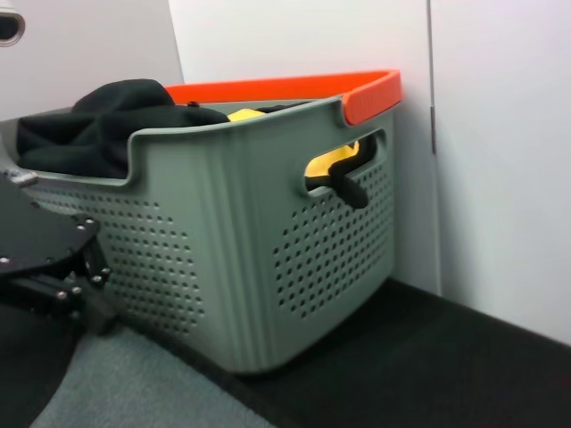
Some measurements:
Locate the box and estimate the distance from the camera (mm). (x=251, y=259), 365 mm
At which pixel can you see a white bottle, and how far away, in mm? I can't spot any white bottle.
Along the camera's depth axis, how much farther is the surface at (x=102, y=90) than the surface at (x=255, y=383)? About 70 mm further away.
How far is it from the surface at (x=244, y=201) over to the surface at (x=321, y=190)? roughly 82 mm
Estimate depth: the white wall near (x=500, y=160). 467 mm or so.
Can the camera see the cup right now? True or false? False
